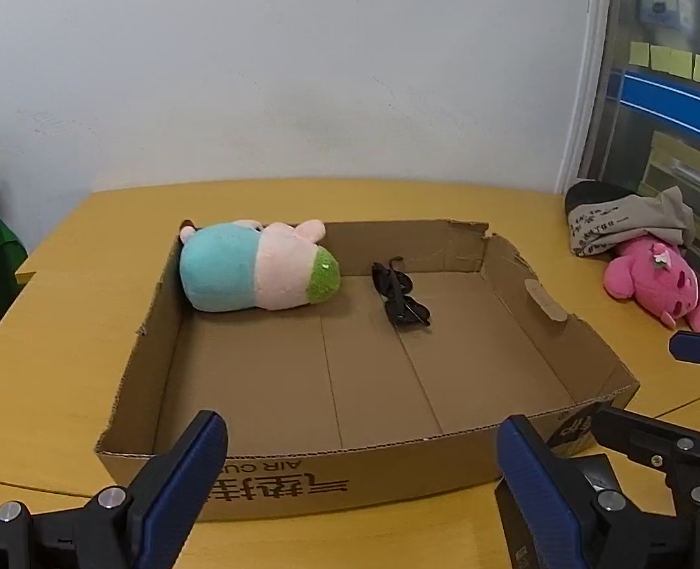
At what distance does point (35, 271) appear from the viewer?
51.9 centimetres

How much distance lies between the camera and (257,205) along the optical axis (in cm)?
76.2

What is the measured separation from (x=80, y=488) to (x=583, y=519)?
1.176ft

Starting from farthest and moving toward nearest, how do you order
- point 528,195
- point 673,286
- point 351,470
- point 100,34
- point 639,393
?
point 528,195
point 100,34
point 673,286
point 639,393
point 351,470

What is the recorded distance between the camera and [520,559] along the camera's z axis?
0.22 m

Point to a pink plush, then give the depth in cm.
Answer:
(656, 281), 51.0 cm

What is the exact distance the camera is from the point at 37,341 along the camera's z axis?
0.39 metres

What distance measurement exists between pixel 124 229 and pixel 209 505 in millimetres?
589

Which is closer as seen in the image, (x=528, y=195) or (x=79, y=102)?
(x=79, y=102)

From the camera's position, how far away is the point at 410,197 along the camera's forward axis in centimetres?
86.5

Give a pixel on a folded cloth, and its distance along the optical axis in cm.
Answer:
(627,220), 62.7 cm

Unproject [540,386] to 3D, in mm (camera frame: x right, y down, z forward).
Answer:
(209, 110, 390)

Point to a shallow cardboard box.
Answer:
(293, 482)

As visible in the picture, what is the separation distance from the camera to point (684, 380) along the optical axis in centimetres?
40.7

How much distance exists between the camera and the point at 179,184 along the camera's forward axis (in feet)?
2.86

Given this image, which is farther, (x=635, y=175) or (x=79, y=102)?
(x=635, y=175)

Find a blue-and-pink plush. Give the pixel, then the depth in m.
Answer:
(254, 271), 0.419 m

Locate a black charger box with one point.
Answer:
(531, 564)

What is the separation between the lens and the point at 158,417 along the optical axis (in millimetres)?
316

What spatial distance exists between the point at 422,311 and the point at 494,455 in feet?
0.74

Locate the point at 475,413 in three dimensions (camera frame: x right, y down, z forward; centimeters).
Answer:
(12.2, 12.4, 35.7)

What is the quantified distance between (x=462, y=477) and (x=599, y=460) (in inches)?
4.92
